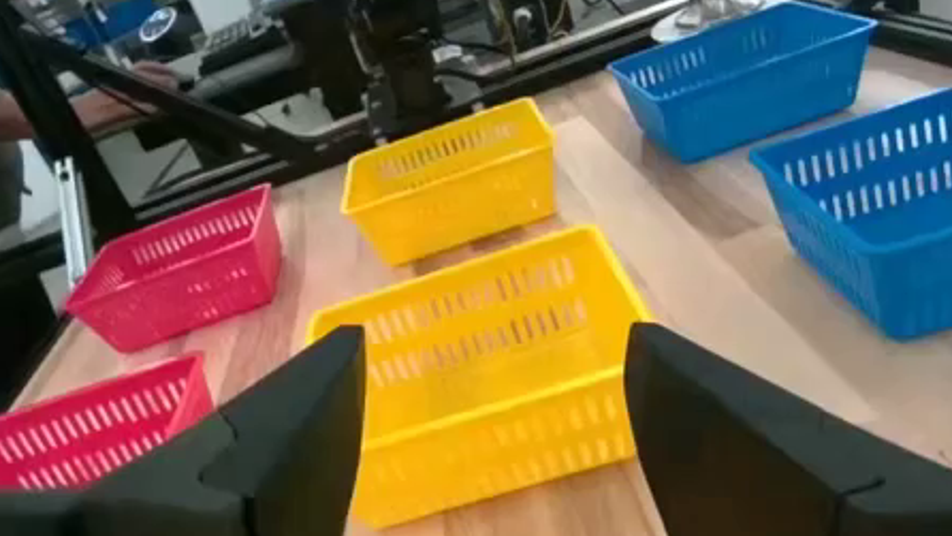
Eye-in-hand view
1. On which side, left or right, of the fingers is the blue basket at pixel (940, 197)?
right
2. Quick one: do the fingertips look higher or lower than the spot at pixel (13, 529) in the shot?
higher
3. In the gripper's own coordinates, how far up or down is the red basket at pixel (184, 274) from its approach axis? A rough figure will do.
down by 15cm
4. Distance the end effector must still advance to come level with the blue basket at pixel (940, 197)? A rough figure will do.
25cm
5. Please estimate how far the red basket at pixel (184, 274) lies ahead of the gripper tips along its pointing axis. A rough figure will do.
38cm
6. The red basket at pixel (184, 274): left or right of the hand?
left
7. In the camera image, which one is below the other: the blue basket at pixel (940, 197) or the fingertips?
the fingertips
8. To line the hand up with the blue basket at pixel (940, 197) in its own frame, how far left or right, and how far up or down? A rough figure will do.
right by 26cm; down by 5cm
